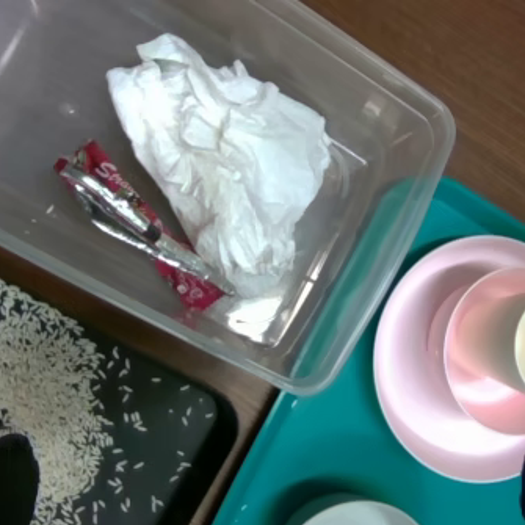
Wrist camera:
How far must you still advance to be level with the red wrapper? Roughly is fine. about 9 inches
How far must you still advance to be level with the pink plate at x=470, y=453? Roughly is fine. about 9 inches
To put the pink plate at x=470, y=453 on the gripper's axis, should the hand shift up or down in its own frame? down
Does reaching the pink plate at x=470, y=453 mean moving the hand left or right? right
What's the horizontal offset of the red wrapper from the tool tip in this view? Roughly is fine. left: 2 inches
